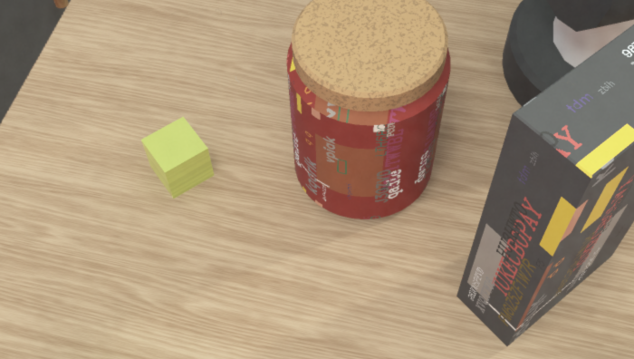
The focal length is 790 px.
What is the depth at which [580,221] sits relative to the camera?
342 millimetres

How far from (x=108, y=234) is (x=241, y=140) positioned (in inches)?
4.22

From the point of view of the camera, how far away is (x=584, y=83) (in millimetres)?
324

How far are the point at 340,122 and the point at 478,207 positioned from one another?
13.5 centimetres

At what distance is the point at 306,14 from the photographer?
423mm

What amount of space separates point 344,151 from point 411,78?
59 millimetres

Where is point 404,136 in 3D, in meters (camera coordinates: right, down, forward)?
(0.047, -0.023, 0.422)

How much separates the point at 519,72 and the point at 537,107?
0.213 meters

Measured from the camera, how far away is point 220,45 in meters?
0.577

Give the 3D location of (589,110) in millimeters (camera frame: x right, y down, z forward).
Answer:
(109, -28, 317)

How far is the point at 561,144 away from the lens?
0.308 metres

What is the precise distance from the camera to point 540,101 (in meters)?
0.320

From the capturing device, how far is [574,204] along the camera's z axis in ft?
1.045

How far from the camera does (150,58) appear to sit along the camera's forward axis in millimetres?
572

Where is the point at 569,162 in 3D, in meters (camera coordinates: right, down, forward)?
(0.097, -0.006, 0.306)

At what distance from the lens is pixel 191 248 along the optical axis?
486 millimetres

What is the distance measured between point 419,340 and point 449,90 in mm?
186

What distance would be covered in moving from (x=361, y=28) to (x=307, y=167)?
0.311 feet
